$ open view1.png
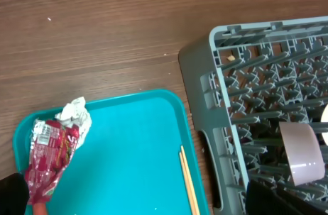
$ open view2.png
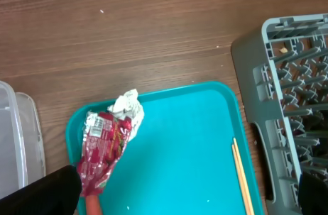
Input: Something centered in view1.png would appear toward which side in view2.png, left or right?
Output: right
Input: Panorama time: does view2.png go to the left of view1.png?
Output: yes
